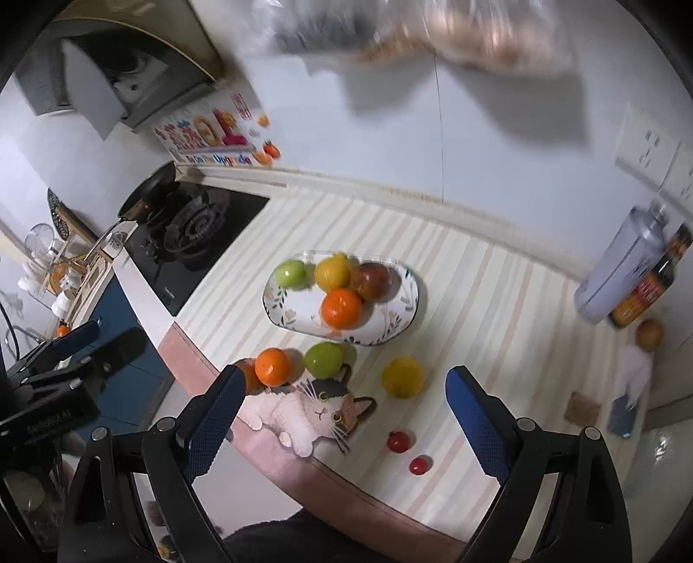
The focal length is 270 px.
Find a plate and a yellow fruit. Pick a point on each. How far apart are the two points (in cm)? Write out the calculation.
Plate: at (401, 323), depth ≈ 40.1 cm
Yellow fruit: at (403, 377), depth ≈ 33.2 cm
Difference in the image plane ≈ 6.5 cm
Depth difference = 40.1 - 33.2 = 6.9 cm
Distance = √(difference in the image plane² + depth difference²) = √(6.5² + 6.9²) = 9.5 cm
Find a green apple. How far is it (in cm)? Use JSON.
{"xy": [291, 274], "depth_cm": 45.4}
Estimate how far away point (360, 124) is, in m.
0.406
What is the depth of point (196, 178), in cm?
94.0
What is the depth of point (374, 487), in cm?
30.5
